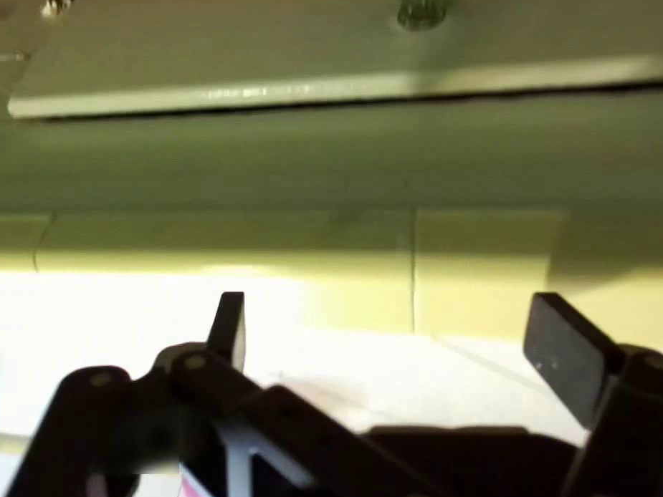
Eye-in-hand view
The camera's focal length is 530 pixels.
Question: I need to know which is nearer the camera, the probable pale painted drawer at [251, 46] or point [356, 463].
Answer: For the probable pale painted drawer at [251, 46] versus point [356, 463], closer to the camera is point [356, 463].

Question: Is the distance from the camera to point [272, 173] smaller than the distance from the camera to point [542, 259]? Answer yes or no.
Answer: No

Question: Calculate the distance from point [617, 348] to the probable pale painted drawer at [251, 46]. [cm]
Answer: The estimated distance from the probable pale painted drawer at [251, 46] to point [617, 348] is 21.3cm.

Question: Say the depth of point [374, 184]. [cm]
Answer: As far as I can tell, point [374, 184] is 21.0cm from the camera.

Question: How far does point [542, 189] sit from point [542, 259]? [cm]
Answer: distance from point [542, 259] to point [542, 189] is roughly 3.4cm

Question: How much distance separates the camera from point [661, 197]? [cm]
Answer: The camera is separated from point [661, 197] by 19.1cm.

